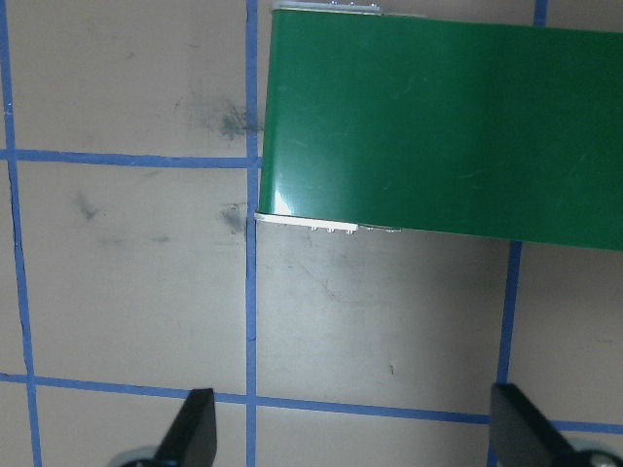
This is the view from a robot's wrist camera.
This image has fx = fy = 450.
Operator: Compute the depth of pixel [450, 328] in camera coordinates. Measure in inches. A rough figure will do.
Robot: I'd estimate 17 inches.
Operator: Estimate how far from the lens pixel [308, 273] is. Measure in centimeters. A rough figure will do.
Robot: 43 centimeters from the camera.
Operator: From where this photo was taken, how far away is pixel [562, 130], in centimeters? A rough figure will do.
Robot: Depth: 32 centimeters.
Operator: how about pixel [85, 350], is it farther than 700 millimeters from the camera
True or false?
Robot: false
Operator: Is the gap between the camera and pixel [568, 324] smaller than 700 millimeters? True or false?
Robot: true
